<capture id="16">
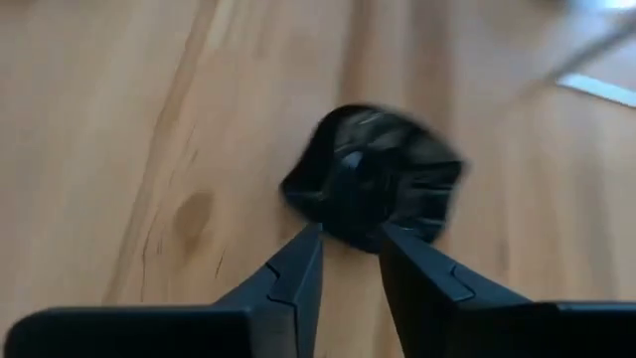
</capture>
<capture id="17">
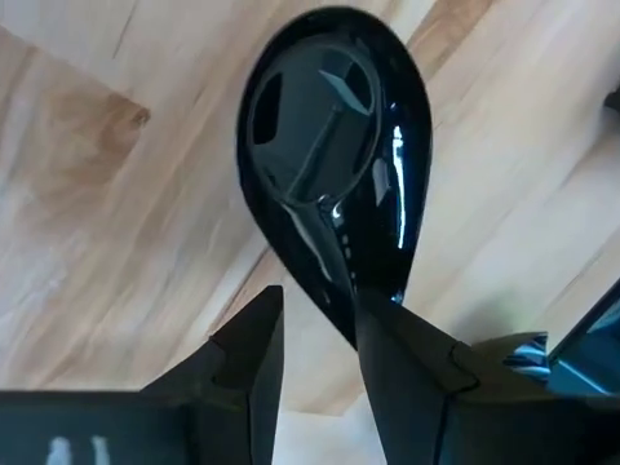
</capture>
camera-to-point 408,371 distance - 0.073 meters
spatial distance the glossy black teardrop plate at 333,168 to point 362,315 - 0.034 meters
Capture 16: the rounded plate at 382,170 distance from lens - 0.177 meters
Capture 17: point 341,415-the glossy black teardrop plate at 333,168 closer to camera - the glossy black teardrop plate at 333,168
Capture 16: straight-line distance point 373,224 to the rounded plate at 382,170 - 0.030 meters
